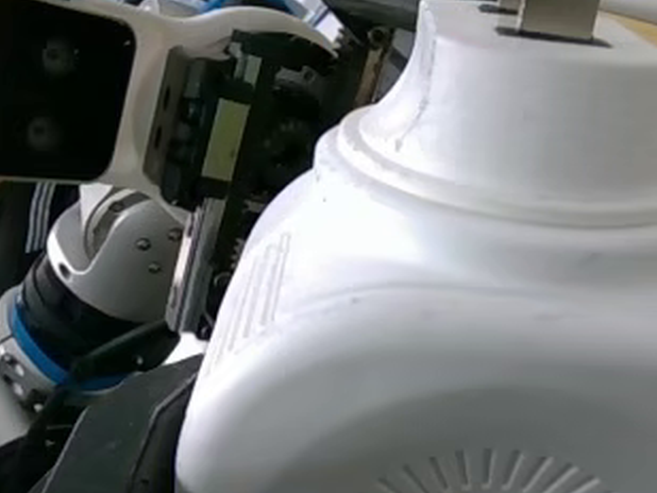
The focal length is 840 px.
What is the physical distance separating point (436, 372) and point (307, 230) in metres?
0.020

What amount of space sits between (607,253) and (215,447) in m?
0.035

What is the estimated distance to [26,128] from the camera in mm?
187

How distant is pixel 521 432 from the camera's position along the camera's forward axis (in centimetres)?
6.5

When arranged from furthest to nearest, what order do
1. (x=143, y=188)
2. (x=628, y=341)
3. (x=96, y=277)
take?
1. (x=96, y=277)
2. (x=143, y=188)
3. (x=628, y=341)

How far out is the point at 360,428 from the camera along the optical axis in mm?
65

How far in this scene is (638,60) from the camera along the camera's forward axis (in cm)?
6.5

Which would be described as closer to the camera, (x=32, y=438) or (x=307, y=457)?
(x=307, y=457)

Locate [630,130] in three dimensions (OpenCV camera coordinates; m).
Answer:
(0.024, -0.009, 0.066)

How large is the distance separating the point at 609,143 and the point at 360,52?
0.492 ft

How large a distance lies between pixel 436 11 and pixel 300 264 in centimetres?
2.6

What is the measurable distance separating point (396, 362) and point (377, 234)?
12mm

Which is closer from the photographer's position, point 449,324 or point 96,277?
point 449,324

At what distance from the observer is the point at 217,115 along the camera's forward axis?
0.668 feet

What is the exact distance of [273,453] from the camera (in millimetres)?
66

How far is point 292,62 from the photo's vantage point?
0.684ft

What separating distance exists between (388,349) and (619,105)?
27mm

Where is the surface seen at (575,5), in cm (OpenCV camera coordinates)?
(2.1, -2.0, 7.0)

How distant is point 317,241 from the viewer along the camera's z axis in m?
0.074

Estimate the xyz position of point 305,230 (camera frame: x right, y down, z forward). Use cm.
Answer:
(-0.2, -0.1, 7.7)

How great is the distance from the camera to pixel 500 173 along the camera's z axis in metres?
0.067

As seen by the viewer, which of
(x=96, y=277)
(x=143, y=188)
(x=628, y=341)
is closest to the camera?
(x=628, y=341)

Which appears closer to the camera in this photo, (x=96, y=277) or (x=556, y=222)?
(x=556, y=222)
